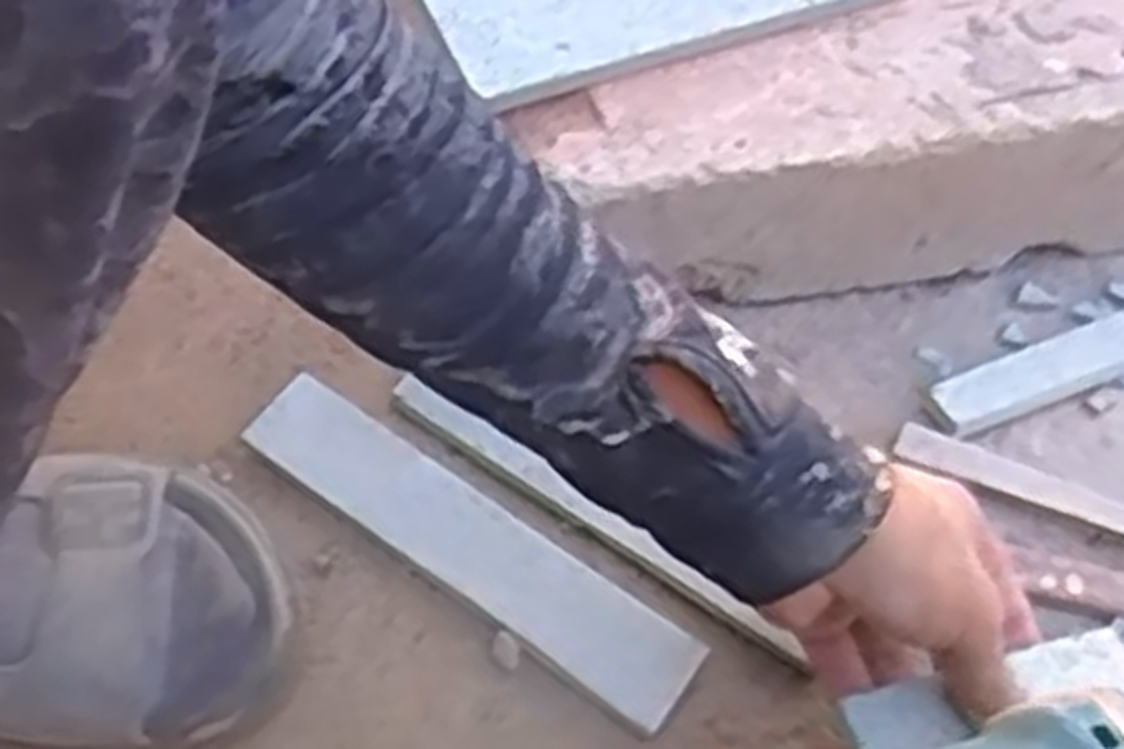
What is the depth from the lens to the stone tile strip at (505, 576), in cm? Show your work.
Edges: (268, 402), (682, 698)
Real size across the view ≈ 20.0 cm
Size in pixels = sqrt((682 - 268)^2 + (698 - 402)^2) = 509 px
Focal length ≈ 1340 px
Distance from the camera = focal length * real size / size in pixels = 1340 * 20.0 / 509 = 52.7 cm
